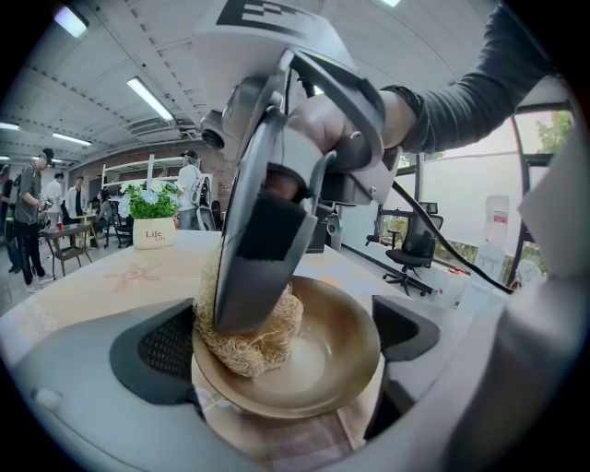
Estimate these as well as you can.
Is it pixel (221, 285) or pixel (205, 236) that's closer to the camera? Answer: pixel (221, 285)
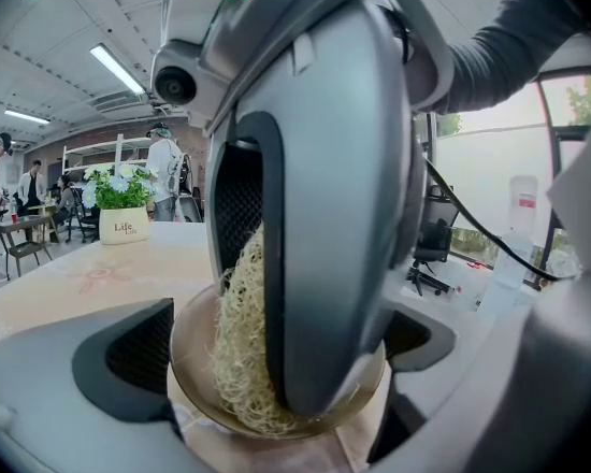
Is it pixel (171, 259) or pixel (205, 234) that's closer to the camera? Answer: pixel (171, 259)
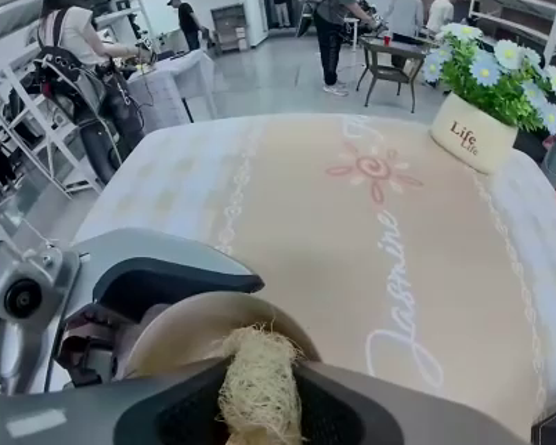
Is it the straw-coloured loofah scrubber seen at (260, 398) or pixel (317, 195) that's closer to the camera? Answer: straw-coloured loofah scrubber seen at (260, 398)
